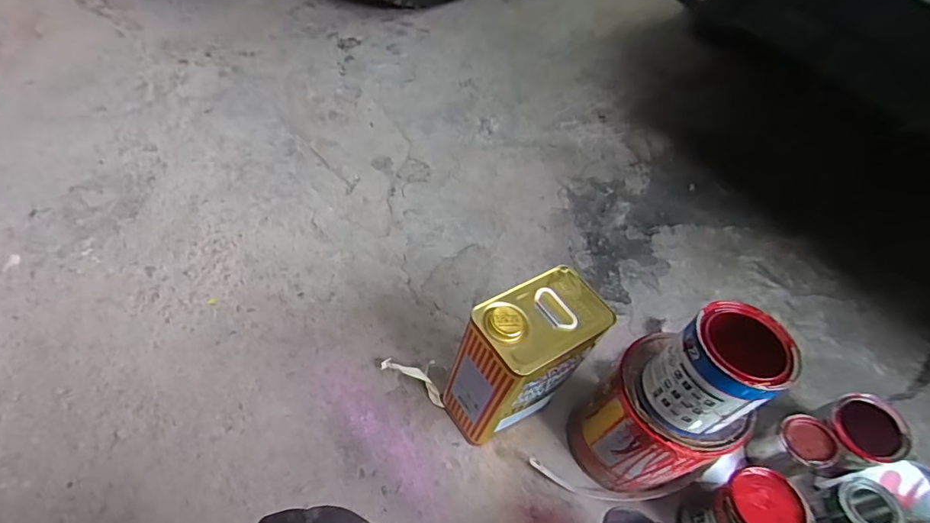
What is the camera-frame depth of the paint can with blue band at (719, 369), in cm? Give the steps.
Opposite edges: (658, 424), (777, 320)
Real span parallel to the image plane ≈ 17.7 cm
Span in pixels = √((777 − 658)² + (424 − 320)²) = 158 px
Focal length ≈ 490 px
Distance = focal length × real span / span in pixels = 490 × 17.7 / 158 = 54.9 cm
